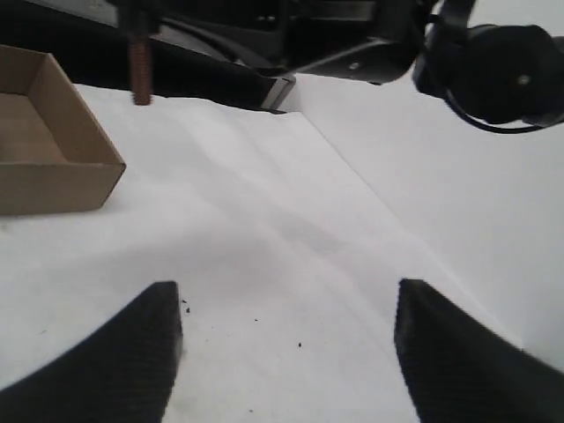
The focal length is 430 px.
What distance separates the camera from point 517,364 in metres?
0.075

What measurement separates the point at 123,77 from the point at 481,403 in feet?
2.011

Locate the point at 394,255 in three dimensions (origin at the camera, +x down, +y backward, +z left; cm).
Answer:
(9.8, -68.3, -17.5)

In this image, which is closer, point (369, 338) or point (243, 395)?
point (243, 395)

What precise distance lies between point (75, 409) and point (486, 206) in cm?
78.0

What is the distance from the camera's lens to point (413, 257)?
2.380ft

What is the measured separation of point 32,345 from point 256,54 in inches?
8.20

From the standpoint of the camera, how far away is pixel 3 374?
9.18 inches

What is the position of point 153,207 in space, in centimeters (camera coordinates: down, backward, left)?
(1.4, -41.3, 12.2)

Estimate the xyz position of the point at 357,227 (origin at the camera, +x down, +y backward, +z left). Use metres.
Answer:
(0.054, -0.672, -0.116)

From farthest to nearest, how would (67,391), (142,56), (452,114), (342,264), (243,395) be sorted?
(452,114) > (342,264) > (243,395) > (142,56) > (67,391)

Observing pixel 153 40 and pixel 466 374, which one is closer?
pixel 466 374

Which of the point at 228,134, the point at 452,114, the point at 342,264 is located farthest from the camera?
the point at 452,114

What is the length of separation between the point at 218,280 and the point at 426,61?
24.9 centimetres

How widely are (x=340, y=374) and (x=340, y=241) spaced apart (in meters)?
0.226

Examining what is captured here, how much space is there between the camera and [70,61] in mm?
529

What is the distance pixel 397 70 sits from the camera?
27.6cm

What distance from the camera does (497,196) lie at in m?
0.736

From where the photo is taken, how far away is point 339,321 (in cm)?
46.1

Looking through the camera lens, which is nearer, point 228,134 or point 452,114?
point 228,134

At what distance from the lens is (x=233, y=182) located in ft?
1.768

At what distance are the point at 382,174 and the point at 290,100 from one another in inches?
10.39

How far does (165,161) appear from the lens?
0.482m
